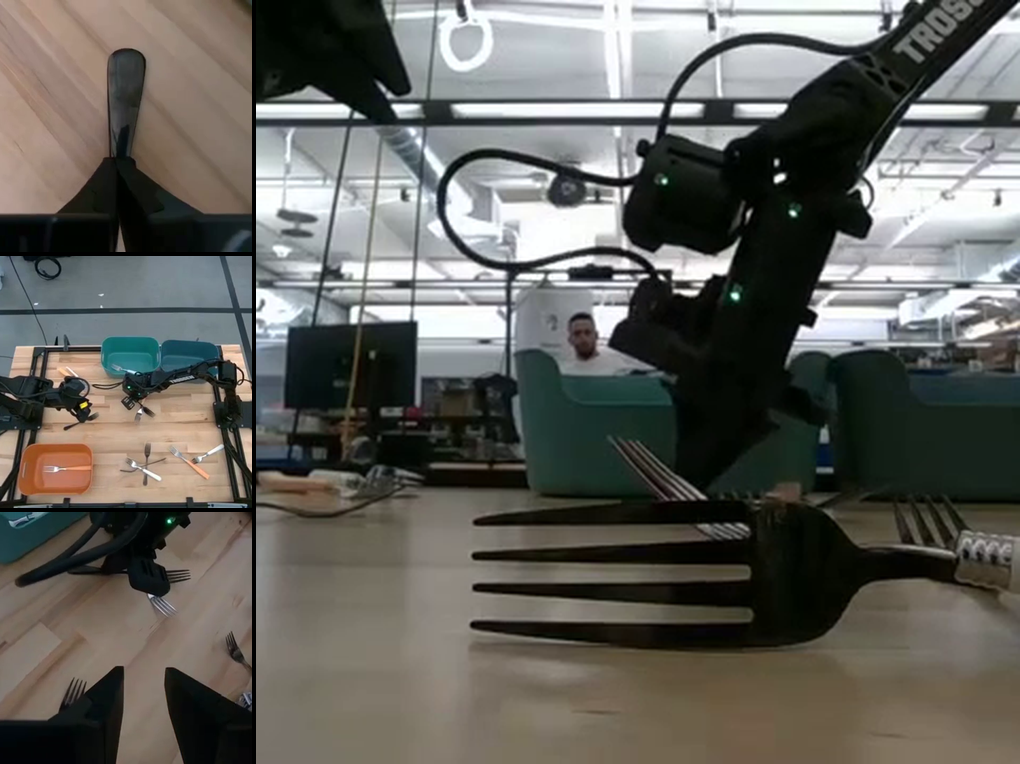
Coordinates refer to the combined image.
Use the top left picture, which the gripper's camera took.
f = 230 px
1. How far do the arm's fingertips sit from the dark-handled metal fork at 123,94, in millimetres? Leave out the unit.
34
